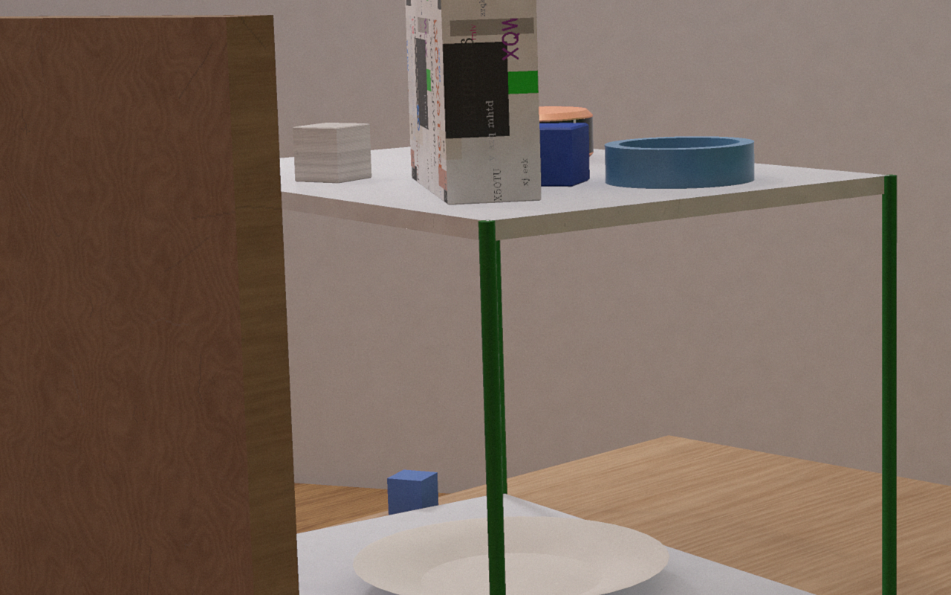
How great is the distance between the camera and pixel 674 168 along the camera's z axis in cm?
128.8

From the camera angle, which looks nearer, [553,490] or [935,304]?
[553,490]

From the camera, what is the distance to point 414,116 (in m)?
1.366

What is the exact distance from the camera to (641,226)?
4.213 m

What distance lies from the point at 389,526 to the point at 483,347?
500mm

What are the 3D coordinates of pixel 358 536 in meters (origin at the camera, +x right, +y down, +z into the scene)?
(-0.089, 0.182, 1.613)

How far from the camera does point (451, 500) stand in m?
1.757

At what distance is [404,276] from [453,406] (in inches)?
11.42

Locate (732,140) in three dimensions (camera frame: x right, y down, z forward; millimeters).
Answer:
(163, -100, 1346)

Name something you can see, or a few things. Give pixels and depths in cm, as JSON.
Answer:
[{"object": "plate", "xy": [529, 558], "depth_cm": 152.6}]

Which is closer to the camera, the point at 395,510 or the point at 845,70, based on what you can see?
the point at 395,510

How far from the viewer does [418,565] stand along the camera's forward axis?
4.940ft

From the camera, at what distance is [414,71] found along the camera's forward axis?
1.358 meters

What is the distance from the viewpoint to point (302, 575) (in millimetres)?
1515

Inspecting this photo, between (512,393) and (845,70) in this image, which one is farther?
(512,393)

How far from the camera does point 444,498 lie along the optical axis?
69.50 inches

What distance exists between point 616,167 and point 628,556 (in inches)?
12.61

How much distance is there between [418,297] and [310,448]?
0.430 meters
